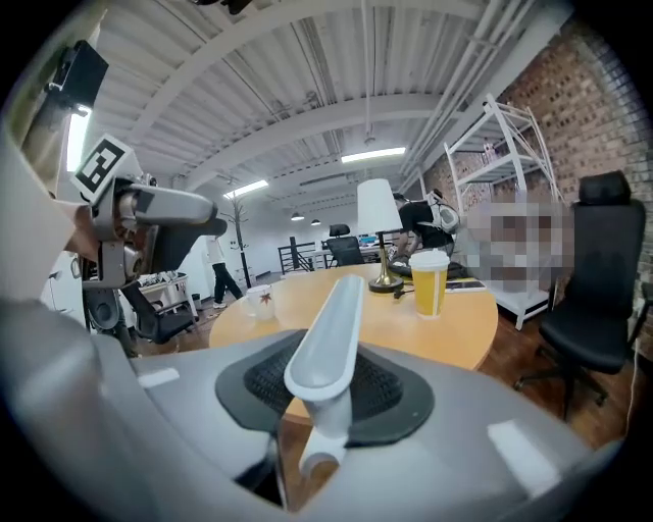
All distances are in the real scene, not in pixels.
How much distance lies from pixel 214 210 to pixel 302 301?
46.4cm

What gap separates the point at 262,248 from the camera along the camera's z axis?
5.372 metres

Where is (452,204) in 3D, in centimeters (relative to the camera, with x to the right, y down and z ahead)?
(245.0, -101.8, 247.6)

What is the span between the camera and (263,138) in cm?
201.4

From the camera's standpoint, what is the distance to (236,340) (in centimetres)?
31.6

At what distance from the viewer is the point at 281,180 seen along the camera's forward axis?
413.1 cm

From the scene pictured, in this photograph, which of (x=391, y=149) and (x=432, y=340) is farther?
(x=391, y=149)

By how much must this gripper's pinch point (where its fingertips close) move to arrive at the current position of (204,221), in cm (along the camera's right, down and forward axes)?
(-11.0, -8.5, 1.5)

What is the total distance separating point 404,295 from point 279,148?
135.40 inches

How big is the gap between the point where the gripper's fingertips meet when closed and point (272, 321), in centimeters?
35.9

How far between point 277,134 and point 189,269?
3.167 m

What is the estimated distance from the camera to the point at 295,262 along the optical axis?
16.654 ft

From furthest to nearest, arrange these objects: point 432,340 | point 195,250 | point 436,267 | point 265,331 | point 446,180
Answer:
point 195,250
point 446,180
point 265,331
point 436,267
point 432,340

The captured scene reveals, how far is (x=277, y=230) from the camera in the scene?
5.241 meters

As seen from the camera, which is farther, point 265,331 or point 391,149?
point 391,149

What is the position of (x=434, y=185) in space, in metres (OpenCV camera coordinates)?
(2.479, -1.663, 3.011)

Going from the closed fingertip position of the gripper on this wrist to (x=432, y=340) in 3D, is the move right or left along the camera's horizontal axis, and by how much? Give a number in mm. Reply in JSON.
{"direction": "right", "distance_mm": 194}

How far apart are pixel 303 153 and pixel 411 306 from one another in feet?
12.143

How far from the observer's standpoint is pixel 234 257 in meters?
4.260

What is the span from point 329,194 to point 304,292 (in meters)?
4.608

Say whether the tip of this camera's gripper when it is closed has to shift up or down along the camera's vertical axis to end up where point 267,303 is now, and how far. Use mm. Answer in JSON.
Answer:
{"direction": "down", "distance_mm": 81}

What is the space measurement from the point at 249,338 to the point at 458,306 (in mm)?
514

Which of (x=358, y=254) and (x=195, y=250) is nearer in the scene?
(x=358, y=254)

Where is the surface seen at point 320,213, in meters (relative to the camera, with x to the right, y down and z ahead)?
(-0.239, -1.375, 4.889)

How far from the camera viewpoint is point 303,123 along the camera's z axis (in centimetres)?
185.3

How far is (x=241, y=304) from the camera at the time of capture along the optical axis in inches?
22.44

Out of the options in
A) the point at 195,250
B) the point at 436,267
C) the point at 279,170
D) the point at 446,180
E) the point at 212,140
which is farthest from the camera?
the point at 279,170
